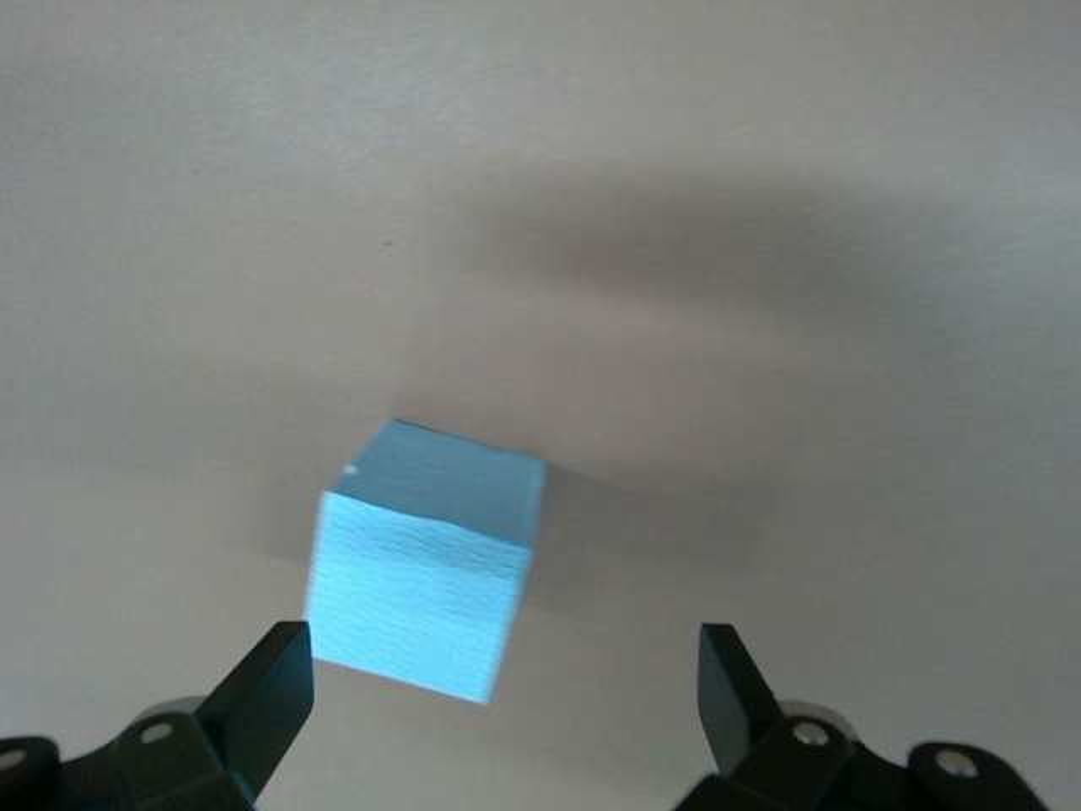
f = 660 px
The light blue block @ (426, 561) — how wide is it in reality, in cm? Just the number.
6.0
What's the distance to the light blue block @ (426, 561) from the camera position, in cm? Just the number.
18.3
